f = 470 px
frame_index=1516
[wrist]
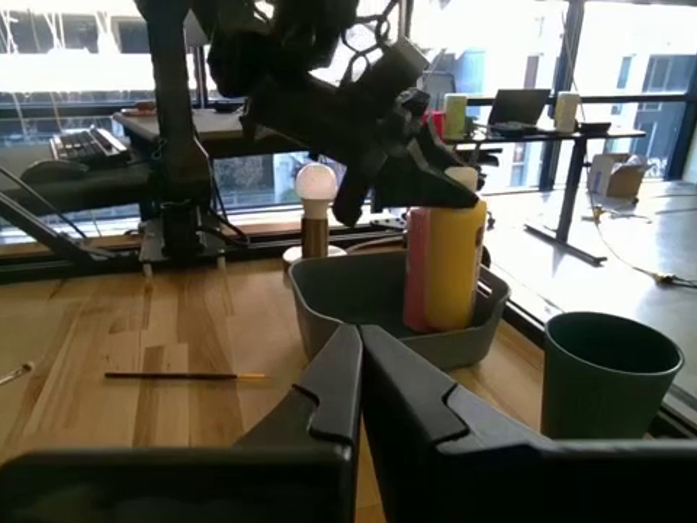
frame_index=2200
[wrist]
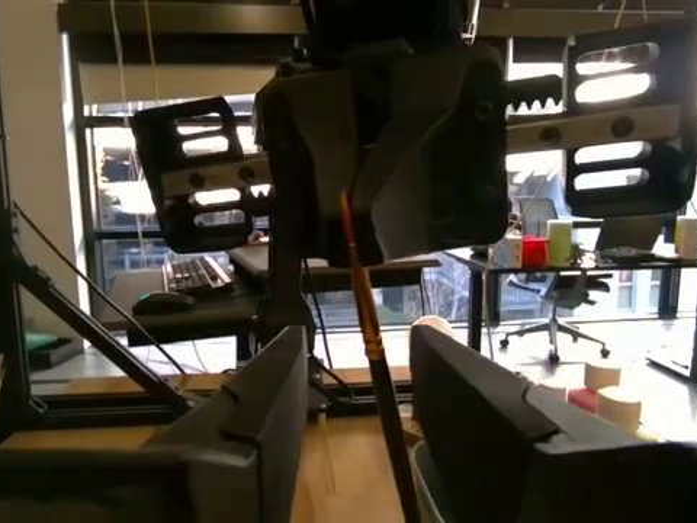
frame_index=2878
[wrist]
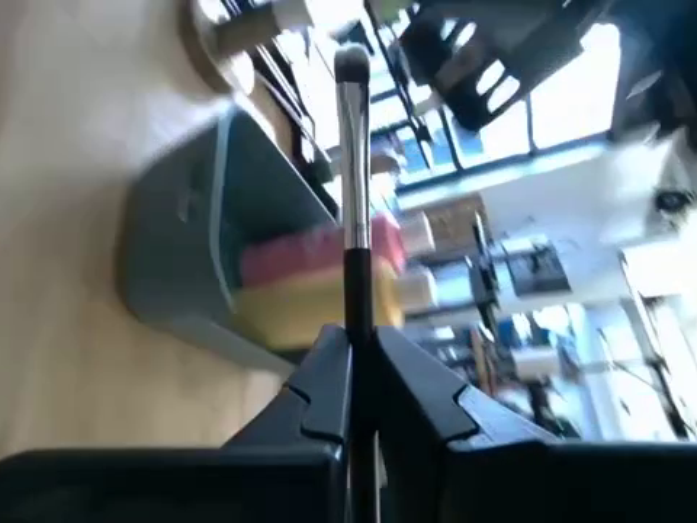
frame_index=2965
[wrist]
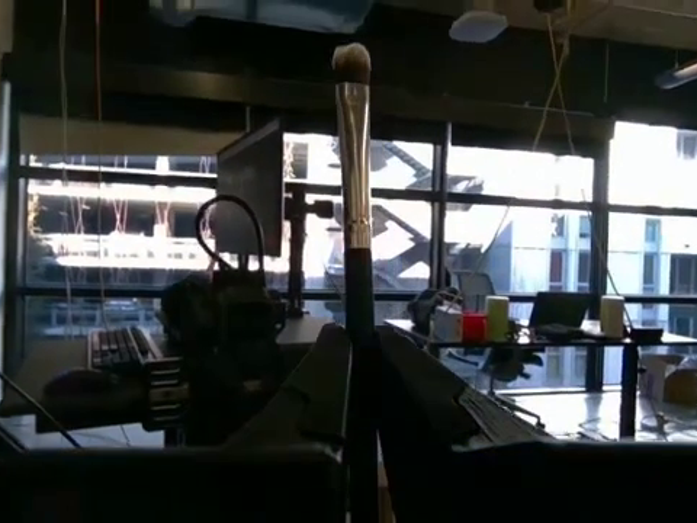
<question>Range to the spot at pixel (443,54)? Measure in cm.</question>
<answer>Approximately 367cm.</answer>
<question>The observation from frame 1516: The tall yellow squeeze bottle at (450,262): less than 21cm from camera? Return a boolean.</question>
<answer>False</answer>
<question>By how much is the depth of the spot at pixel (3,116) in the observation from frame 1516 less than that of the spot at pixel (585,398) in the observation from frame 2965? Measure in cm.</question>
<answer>80cm.</answer>
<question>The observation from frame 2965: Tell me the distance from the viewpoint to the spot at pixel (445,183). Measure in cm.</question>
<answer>Approximately 376cm.</answer>
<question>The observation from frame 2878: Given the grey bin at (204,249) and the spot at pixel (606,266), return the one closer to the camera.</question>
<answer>The grey bin at (204,249).</answer>
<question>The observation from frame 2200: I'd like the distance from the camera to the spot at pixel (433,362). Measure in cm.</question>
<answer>Approximately 9cm.</answer>
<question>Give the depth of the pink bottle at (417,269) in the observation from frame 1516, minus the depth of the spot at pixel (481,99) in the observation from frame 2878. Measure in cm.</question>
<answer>24cm.</answer>
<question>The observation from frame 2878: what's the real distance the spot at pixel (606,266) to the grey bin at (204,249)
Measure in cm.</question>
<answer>Approximately 603cm.</answer>
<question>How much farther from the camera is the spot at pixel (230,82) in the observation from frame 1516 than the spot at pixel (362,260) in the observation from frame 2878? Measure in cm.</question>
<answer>30cm.</answer>
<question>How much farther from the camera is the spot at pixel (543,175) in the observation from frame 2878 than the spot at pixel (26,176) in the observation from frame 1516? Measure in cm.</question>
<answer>442cm.</answer>
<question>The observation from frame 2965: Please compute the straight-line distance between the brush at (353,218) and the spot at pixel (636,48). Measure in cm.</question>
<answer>Approximately 506cm.</answer>
